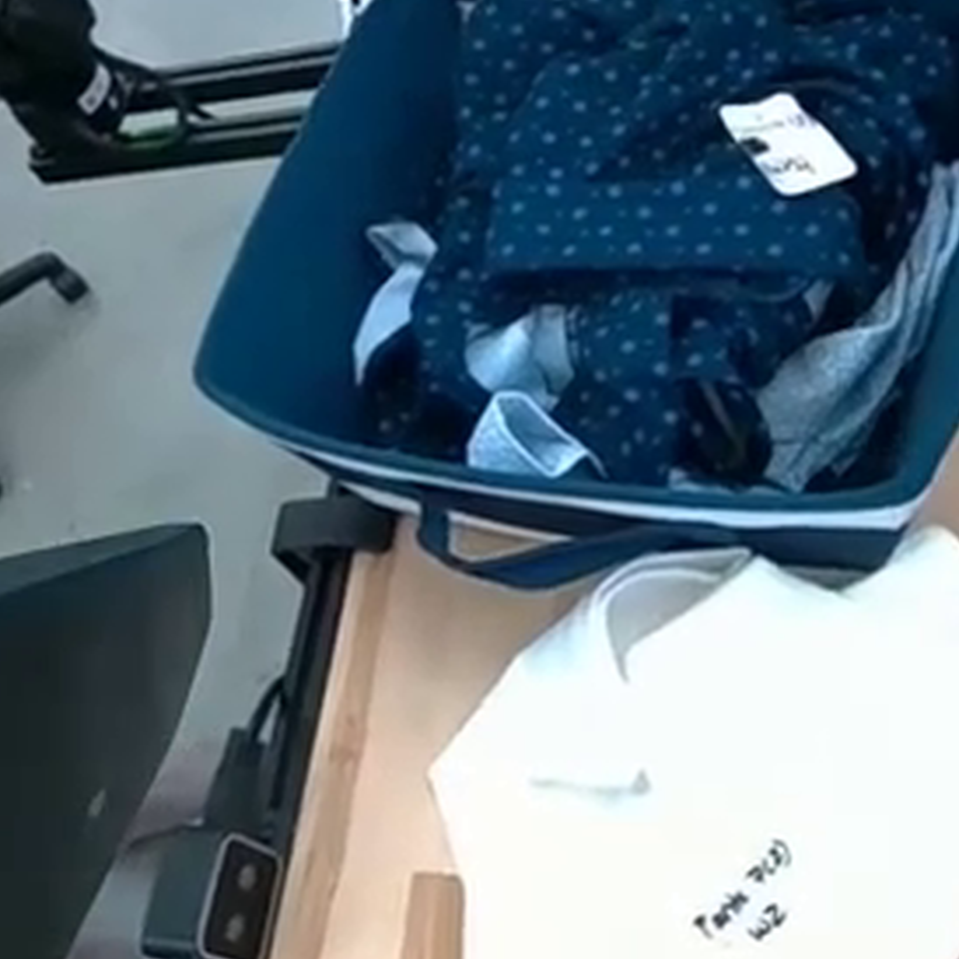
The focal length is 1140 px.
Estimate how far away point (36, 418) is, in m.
1.885
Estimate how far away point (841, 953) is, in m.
0.381
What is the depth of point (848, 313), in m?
0.439
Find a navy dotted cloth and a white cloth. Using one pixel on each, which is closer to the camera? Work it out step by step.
Navy dotted cloth: pixel (610, 211), depth ~ 44.1 cm
White cloth: pixel (750, 785), depth ~ 40.1 cm
Comparison: 40.1 < 44.1
Closer to the camera: white cloth
